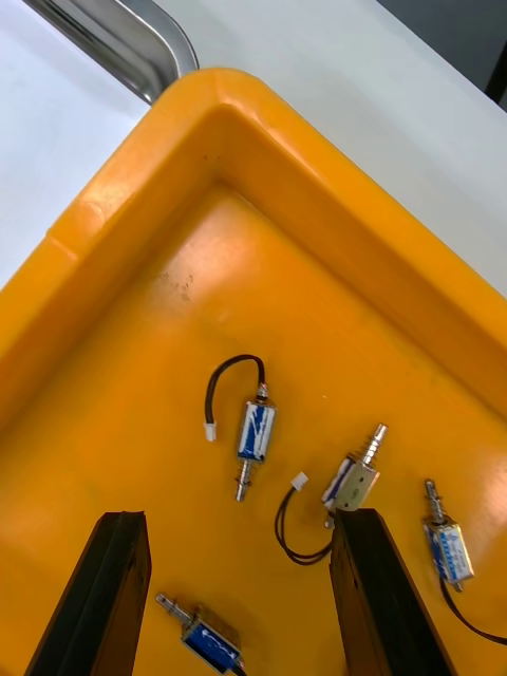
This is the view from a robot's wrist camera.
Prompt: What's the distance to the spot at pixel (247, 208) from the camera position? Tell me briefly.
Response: Roughly 8.7 inches from the viewpoint.

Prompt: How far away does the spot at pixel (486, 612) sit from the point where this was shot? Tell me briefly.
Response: Around 9.2 inches.

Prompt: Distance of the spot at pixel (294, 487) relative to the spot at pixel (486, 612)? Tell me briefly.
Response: Roughly 5.3 inches in a straight line.

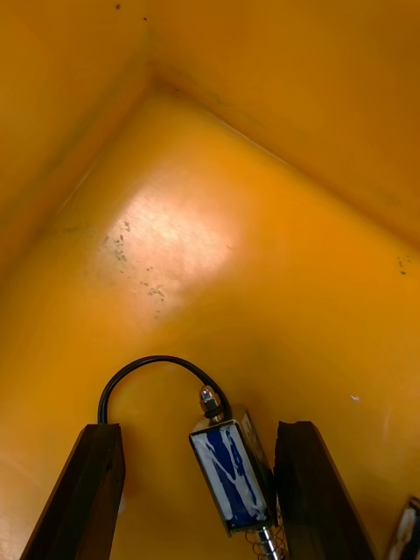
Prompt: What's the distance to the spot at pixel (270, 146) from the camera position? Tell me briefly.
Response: Roughly 4.7 inches from the viewpoint.

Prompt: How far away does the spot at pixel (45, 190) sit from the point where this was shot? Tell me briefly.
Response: Around 4.3 inches.

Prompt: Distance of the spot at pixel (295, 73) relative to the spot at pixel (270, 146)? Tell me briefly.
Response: Roughly 1.3 inches in a straight line.

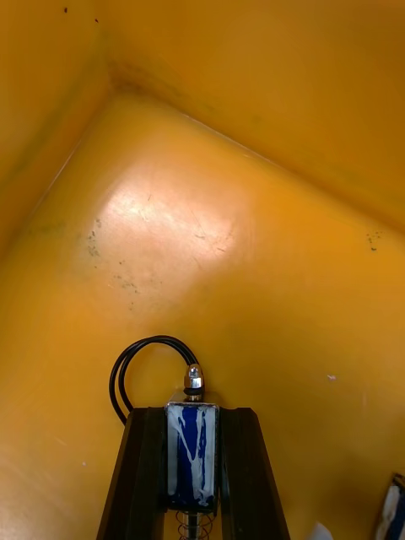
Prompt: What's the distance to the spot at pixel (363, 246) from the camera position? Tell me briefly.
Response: Roughly 4.4 inches from the viewpoint.

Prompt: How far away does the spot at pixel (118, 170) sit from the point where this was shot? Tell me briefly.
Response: Around 4.8 inches.

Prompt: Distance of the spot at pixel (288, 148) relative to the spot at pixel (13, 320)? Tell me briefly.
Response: Roughly 4.3 inches in a straight line.

